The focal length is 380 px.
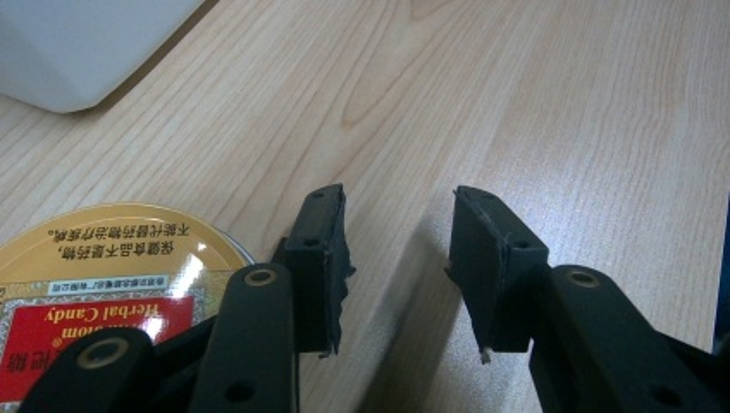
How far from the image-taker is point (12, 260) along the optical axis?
0.263 feet

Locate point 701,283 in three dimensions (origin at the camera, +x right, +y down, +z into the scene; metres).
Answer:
(0.102, 0.023, 0.112)

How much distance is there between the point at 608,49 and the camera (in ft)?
0.491

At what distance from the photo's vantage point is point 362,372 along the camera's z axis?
9.7 centimetres

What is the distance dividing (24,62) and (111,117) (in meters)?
0.029

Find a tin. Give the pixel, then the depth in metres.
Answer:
(104, 291), 0.079 metres

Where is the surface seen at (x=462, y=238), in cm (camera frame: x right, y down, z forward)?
(2.3, 0.7, 8.7)

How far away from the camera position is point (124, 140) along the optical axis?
121 mm

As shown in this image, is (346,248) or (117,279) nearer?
(117,279)

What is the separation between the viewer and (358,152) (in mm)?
123

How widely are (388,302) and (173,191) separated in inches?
2.88

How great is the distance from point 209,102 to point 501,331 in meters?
0.115

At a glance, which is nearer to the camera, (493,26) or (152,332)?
(152,332)

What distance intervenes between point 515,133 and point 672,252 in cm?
6.1

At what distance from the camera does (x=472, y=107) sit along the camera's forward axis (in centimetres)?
13.4

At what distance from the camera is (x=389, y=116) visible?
0.130 meters

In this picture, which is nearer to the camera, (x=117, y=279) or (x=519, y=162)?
(x=117, y=279)

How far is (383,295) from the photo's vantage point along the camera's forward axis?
0.106 m
